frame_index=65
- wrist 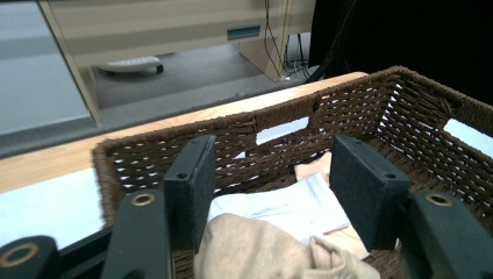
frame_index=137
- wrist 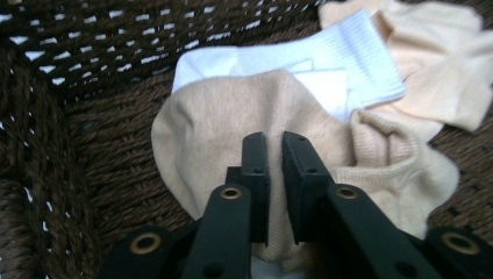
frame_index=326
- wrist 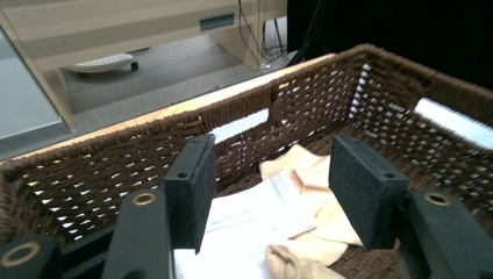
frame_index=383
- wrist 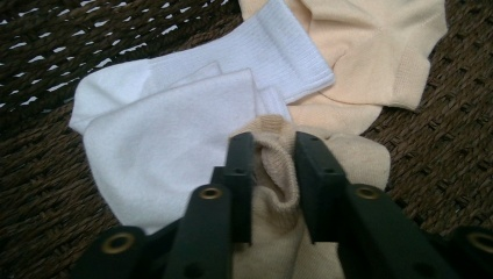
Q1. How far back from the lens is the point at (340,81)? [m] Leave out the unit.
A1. 0.154

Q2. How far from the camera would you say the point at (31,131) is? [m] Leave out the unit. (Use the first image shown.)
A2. 1.293

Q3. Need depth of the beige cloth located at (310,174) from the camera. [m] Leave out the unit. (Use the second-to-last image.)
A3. 0.273

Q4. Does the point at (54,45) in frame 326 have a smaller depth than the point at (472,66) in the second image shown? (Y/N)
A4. N

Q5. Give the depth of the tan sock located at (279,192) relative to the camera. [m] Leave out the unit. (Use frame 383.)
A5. 0.095

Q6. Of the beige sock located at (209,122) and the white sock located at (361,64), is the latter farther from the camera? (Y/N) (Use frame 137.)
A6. Y

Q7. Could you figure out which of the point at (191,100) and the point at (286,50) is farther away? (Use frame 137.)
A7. point at (286,50)

